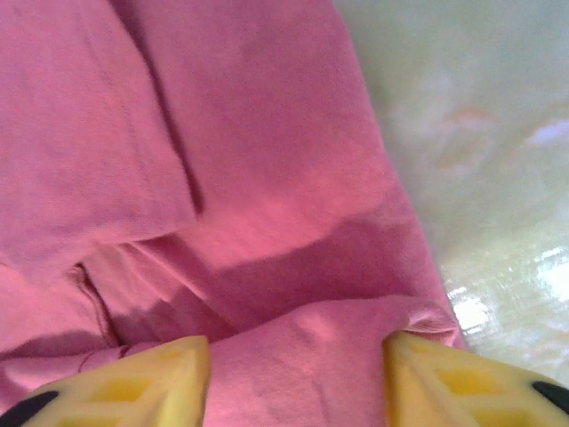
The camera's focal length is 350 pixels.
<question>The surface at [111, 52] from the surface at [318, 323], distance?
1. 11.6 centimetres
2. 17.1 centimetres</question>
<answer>1. 11.6 centimetres</answer>
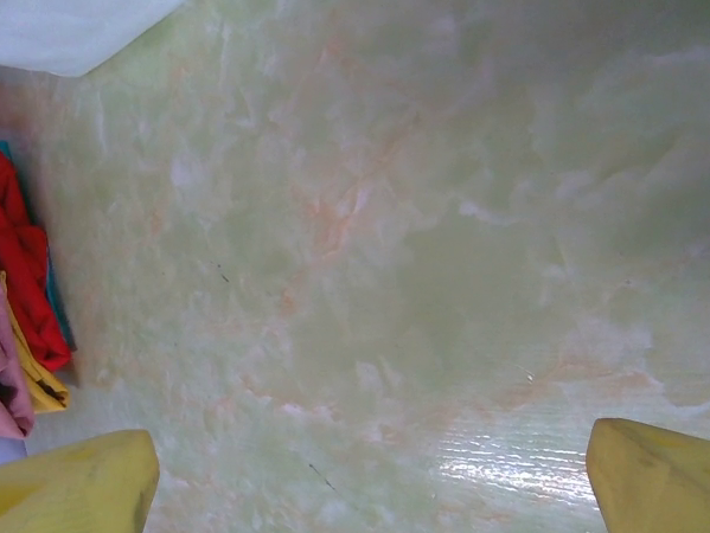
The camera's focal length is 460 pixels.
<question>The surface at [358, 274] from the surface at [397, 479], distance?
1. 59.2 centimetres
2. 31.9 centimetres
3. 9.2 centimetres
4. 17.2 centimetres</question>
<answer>3. 9.2 centimetres</answer>
